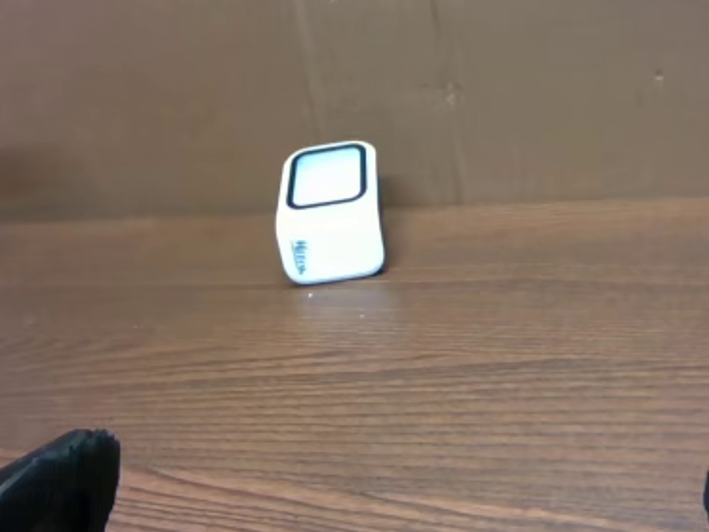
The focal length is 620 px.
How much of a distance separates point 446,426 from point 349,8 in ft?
1.37

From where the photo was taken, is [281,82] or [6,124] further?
[6,124]

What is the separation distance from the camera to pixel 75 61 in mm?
749

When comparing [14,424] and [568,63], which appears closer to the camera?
[14,424]

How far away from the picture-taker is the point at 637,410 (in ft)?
1.11

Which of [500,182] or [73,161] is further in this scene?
[73,161]

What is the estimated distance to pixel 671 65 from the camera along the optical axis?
1.667 ft

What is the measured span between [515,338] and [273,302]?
0.21 m

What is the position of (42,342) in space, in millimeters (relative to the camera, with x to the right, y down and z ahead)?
(-267, 65, 562)

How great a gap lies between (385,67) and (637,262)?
1.003 feet

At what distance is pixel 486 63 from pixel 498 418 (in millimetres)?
352

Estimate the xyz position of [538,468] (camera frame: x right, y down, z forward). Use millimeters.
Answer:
(97, 106, 320)

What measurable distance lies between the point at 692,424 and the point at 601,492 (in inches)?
2.76

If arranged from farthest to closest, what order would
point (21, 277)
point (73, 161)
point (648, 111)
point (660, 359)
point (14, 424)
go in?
1. point (73, 161)
2. point (21, 277)
3. point (648, 111)
4. point (14, 424)
5. point (660, 359)

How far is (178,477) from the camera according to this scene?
1.231 ft

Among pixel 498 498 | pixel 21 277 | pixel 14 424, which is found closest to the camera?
pixel 498 498

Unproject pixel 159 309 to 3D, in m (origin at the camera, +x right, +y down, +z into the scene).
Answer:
(-0.172, 0.038, 0.573)

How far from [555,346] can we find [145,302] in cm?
37.4

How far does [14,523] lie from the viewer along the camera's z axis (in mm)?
78

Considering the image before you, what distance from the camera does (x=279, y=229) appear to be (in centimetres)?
53.7

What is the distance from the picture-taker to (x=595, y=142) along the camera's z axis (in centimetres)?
56.5

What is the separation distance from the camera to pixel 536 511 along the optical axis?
298mm

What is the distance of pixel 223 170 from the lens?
74.6 centimetres
